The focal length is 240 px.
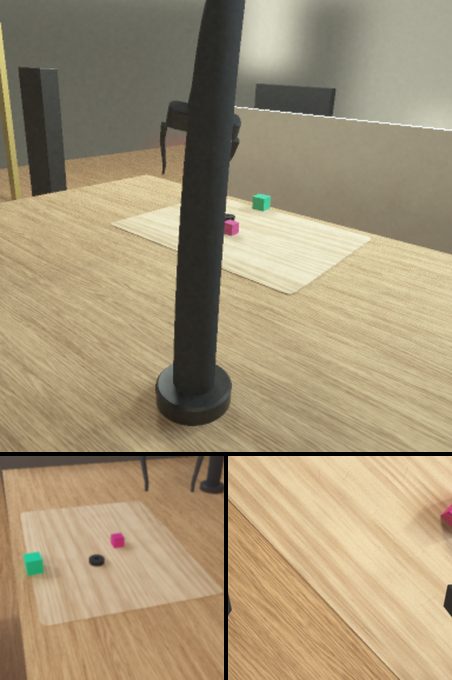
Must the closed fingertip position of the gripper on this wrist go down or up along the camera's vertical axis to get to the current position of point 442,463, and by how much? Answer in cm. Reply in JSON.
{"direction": "up", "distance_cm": 12.2}

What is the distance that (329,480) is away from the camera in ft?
0.881

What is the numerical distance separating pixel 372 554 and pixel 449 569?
81mm

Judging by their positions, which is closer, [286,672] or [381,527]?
[381,527]

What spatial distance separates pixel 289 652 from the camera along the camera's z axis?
0.962 feet

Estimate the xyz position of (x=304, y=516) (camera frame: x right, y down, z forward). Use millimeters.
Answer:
(-40, -58, 276)

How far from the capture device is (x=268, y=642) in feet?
0.972

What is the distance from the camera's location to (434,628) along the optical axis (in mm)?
263

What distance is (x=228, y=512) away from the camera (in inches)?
11.50

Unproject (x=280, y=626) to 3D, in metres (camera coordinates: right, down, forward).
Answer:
(-0.072, 0.070, 0.293)

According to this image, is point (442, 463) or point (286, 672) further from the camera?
point (286, 672)

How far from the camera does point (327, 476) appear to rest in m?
0.268

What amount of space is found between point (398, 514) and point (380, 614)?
11.1cm

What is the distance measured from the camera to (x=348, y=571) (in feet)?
0.895

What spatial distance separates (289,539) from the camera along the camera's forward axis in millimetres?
280

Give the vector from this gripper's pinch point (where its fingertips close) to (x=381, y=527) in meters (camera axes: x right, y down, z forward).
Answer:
(0.046, -0.059, 0.140)

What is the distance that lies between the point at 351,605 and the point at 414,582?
0.073 meters

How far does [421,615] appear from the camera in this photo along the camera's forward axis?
0.867ft

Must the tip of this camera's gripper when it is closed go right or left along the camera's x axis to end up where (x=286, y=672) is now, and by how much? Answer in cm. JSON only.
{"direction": "left", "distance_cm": 6.4}

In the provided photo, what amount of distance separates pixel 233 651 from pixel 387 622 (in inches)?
7.73

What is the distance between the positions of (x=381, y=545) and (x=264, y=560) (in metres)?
0.139

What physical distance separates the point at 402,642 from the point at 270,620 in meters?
0.156

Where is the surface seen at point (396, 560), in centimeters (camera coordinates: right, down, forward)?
(6.1, -0.8, 26.4)
